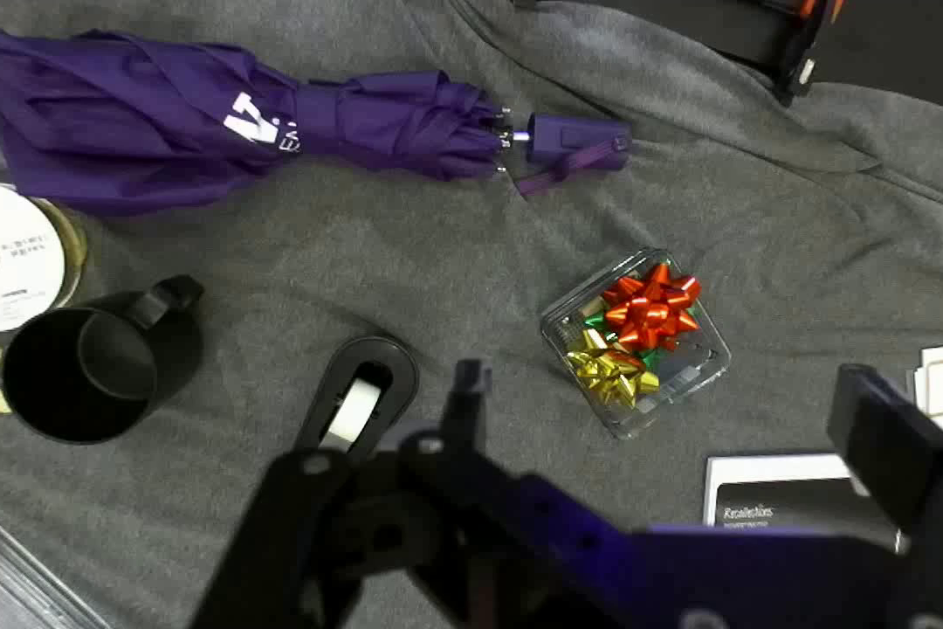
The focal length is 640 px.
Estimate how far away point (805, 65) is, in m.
0.513
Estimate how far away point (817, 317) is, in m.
0.571
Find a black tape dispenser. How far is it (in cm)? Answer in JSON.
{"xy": [368, 385], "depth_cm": 45.4}
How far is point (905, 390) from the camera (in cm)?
59.8
